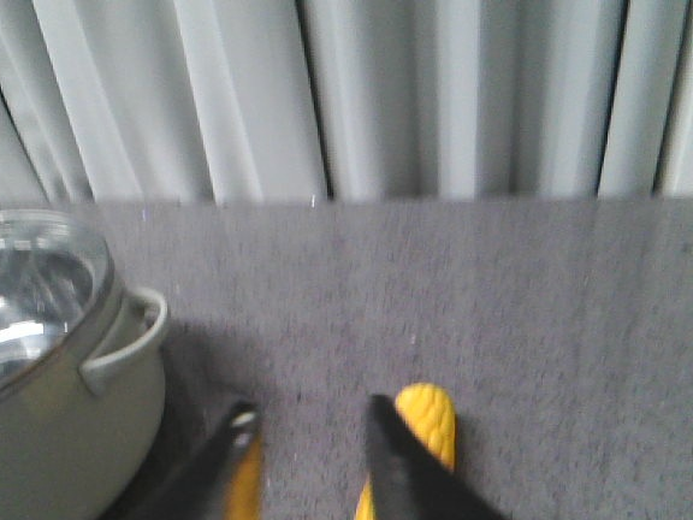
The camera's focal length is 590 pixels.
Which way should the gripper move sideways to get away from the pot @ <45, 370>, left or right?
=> right
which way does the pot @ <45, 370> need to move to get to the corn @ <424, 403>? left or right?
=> right
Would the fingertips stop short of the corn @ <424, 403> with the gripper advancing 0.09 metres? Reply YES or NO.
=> YES
